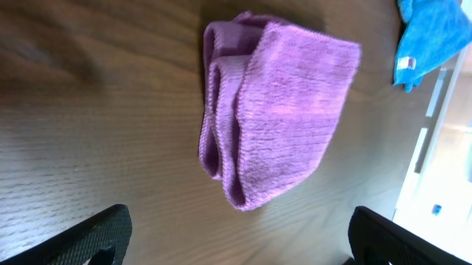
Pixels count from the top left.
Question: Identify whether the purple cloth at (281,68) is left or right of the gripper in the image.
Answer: right

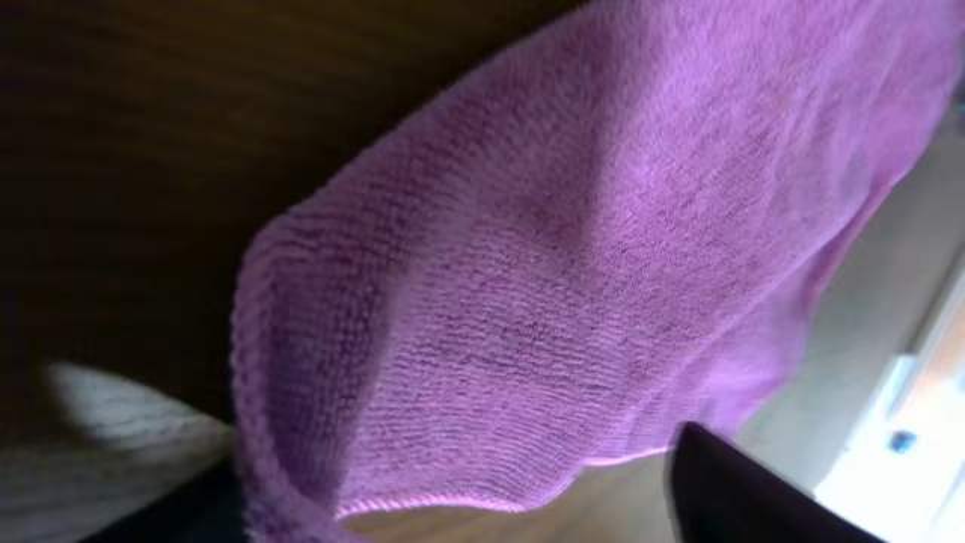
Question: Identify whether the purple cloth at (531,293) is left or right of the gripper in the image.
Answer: right

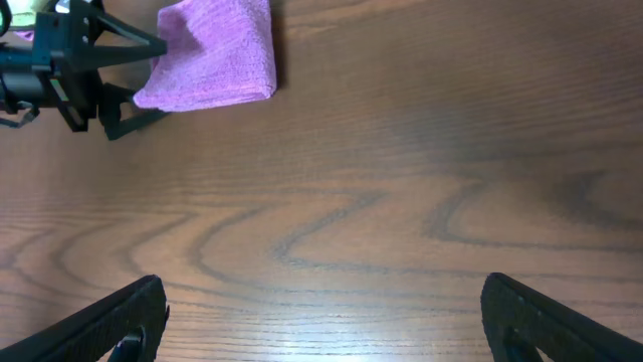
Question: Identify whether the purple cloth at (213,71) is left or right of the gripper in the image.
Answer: left

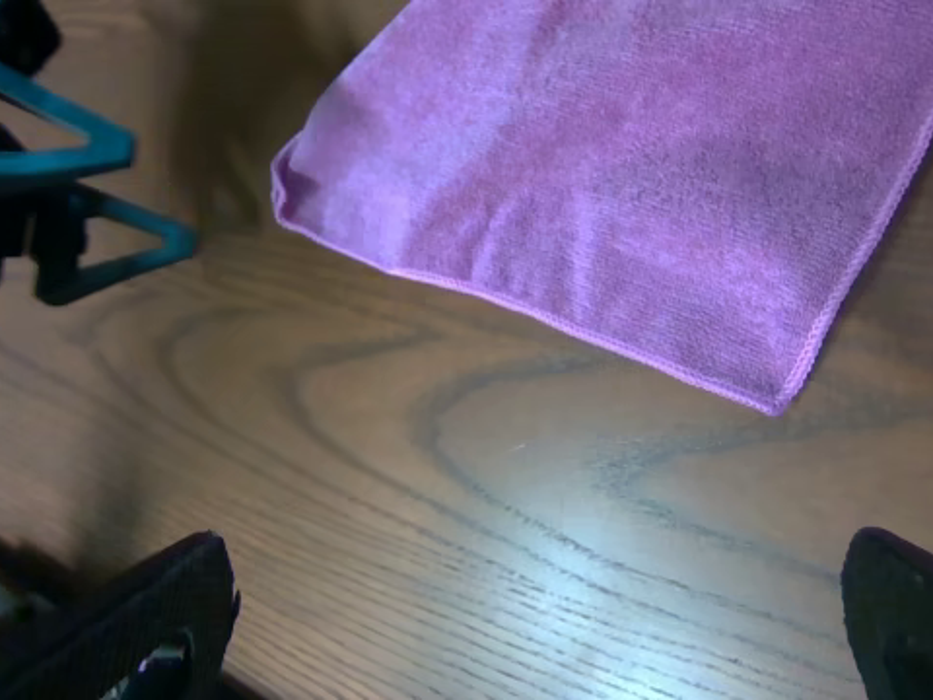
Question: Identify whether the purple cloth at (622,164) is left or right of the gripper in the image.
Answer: right

